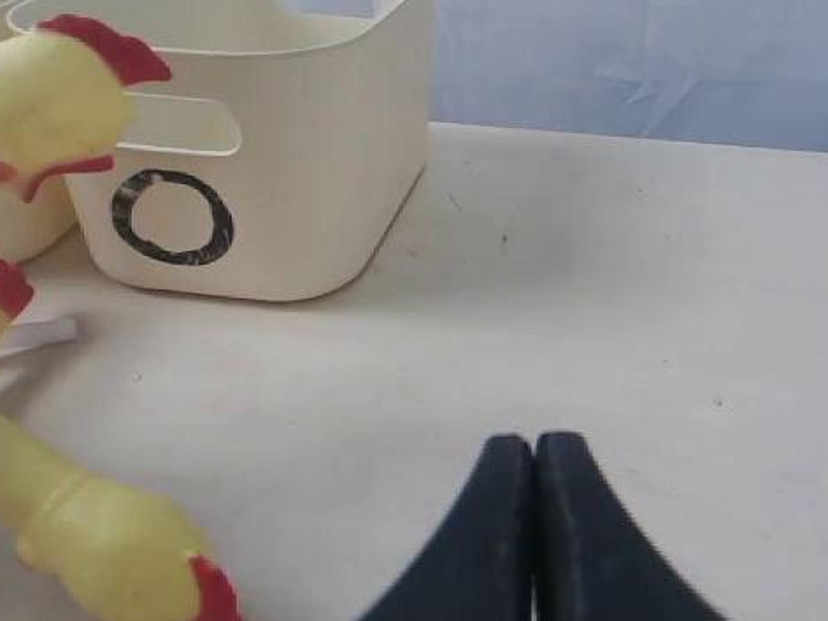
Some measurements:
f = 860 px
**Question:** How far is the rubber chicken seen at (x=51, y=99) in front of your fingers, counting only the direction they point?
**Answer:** 20.6 cm.

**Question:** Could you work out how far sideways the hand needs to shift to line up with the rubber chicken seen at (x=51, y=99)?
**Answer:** Left: 16.5 cm.

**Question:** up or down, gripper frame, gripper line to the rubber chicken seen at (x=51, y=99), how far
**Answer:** Up: 2.1 cm.

